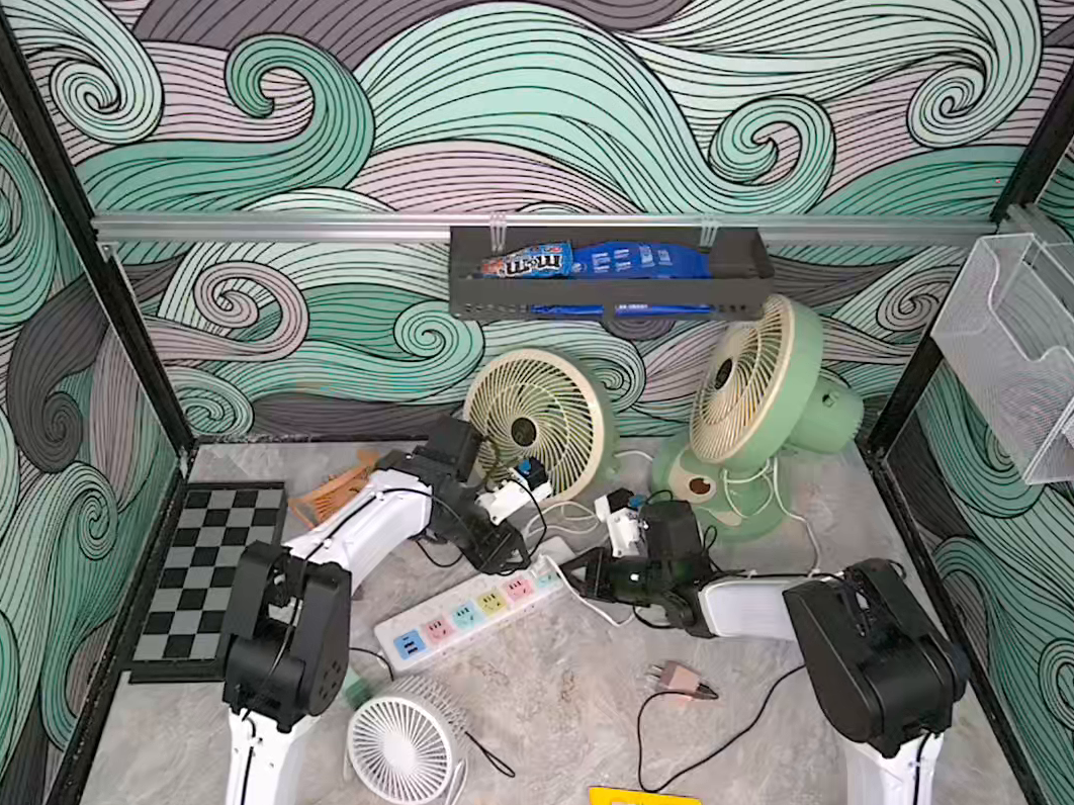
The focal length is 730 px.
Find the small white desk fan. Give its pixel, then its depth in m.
(405, 741), 0.798 m
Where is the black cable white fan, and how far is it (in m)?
(406, 737), 0.796 m
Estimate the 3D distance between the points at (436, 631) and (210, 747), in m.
0.308
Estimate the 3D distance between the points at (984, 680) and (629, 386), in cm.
65.5
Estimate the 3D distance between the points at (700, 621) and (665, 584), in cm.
6.8
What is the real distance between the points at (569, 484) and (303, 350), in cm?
46.8
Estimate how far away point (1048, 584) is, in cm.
90.8
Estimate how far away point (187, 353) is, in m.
1.149
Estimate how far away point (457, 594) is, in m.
1.016
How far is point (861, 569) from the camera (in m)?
0.602
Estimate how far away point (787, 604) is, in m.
0.597
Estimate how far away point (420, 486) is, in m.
0.732
